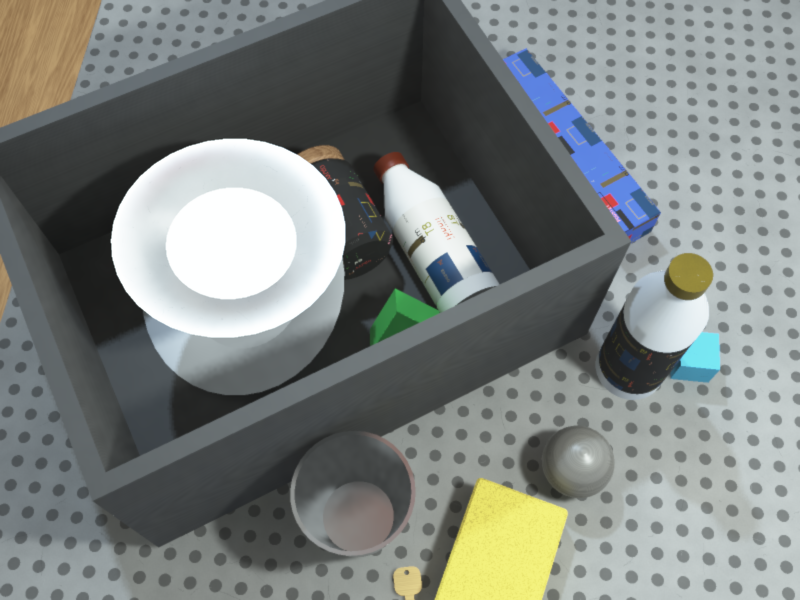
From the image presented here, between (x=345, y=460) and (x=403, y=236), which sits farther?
(x=403, y=236)

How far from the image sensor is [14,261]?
63.7 centimetres

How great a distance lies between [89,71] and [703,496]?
0.706m

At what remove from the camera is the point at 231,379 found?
30.18 inches

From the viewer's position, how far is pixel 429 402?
2.432 feet

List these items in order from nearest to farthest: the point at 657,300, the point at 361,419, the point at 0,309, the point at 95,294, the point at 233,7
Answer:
the point at 657,300 → the point at 361,419 → the point at 95,294 → the point at 233,7 → the point at 0,309

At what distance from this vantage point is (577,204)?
2.186ft

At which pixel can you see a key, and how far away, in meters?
(407, 582), 0.706 meters

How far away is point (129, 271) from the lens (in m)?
0.672

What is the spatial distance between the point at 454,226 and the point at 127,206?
269 mm

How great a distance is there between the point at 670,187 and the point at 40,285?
56.2 centimetres

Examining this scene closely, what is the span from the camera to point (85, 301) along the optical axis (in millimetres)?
808

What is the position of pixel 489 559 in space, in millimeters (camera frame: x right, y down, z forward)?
(68, 196, 686)

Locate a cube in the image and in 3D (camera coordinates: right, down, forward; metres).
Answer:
(699, 360), at (0.248, 0.050, 0.752)

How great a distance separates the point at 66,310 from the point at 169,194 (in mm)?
124

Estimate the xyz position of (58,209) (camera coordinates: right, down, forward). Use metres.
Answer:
(-0.291, -0.077, 0.775)

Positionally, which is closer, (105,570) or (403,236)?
(105,570)

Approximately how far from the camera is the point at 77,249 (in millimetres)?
830

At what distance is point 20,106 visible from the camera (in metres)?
2.049
